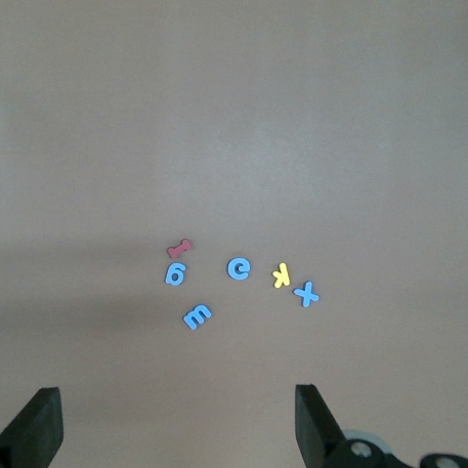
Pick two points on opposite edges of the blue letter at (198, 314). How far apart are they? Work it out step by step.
Physical size ~ 3.7 cm
Edge pixels: (188, 324), (207, 307)
Apparent size = sqrt((207 - 188)**2 + (324 - 307)**2) = 25 px
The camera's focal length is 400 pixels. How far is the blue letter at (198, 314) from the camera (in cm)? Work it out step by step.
Depth = focal length * physical size / apparent size = 400 * 3.7 / 25 = 59.2 cm
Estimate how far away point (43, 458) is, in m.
0.128
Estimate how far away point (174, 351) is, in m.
0.583
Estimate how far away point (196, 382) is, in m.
0.589
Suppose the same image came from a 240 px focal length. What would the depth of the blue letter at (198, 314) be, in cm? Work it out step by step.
Depth = focal length * physical size / apparent size = 240 * 3.7 / 25 = 35.5 cm
